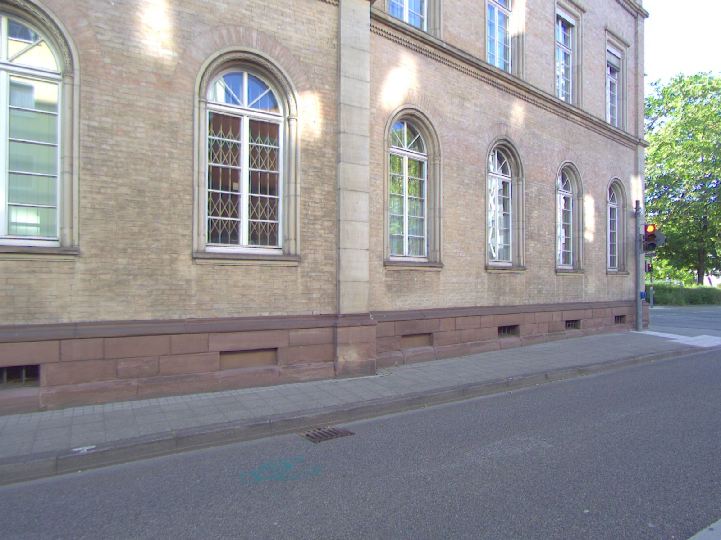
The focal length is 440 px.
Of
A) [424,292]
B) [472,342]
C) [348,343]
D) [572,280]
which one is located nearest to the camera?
[348,343]

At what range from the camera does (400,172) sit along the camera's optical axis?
8.57 meters

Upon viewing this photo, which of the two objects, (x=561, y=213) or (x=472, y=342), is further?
(x=561, y=213)

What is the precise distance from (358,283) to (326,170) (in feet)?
5.78

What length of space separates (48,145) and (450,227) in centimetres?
688

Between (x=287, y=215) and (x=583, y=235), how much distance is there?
9768 mm

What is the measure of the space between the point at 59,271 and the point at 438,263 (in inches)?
250

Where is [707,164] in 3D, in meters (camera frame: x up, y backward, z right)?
(6.57, -29.81, 22.39)

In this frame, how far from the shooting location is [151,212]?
5606 millimetres

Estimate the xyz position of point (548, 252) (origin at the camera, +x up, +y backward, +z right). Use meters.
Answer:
(0.43, -11.60, 4.79)

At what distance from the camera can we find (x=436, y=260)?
8765 millimetres

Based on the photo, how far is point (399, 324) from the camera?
8.04 m

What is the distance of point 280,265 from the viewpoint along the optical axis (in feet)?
21.3

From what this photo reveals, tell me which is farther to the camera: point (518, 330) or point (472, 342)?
point (518, 330)

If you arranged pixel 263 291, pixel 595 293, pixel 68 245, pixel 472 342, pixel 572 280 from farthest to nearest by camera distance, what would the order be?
pixel 595 293
pixel 572 280
pixel 472 342
pixel 263 291
pixel 68 245

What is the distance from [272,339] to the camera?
6356mm

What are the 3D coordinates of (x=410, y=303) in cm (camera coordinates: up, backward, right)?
(-60, -836, 93)

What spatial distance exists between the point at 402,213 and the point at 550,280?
530 centimetres

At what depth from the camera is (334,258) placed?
6.97 meters

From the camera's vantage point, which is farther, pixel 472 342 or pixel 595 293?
pixel 595 293

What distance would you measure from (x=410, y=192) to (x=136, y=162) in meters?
5.23

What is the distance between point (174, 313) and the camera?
5.73m

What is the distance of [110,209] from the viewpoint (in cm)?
536
